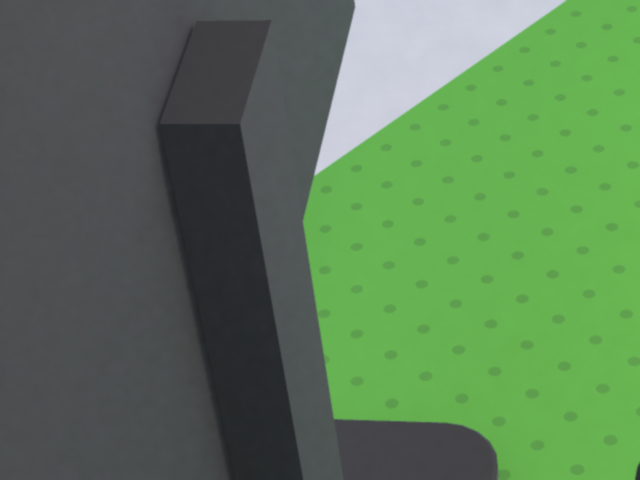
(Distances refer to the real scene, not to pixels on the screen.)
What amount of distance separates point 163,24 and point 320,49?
0.255m

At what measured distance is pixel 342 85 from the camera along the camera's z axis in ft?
8.438

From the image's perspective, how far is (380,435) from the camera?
81.5 cm

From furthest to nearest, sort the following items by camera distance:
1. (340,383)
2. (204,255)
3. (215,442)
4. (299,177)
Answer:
(340,383)
(299,177)
(215,442)
(204,255)

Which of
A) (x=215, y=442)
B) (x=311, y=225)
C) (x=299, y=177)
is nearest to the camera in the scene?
(x=215, y=442)

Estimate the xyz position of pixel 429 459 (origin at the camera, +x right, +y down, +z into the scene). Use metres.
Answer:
(0.048, 0.096, 0.801)

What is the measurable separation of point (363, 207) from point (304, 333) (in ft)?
1.020

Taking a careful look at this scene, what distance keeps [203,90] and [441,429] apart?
296 mm

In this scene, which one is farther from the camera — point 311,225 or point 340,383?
point 311,225

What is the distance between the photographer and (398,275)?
0.910 m

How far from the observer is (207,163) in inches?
22.03

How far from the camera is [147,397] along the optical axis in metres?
0.549

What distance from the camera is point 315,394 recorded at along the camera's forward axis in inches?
26.36

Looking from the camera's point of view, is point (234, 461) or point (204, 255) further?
point (234, 461)

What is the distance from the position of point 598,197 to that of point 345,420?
0.663ft

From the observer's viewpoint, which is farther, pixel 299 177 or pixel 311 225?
pixel 311 225

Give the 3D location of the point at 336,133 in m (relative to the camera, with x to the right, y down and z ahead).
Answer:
(0.022, -0.145, 2.488)

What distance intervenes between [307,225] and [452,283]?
90 mm

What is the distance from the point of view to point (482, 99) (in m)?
1.013

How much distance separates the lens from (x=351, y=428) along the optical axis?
0.820 meters

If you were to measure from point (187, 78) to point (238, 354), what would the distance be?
10.0 centimetres

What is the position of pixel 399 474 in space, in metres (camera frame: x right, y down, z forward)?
(0.035, 0.102, 0.796)

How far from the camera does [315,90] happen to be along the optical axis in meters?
0.800
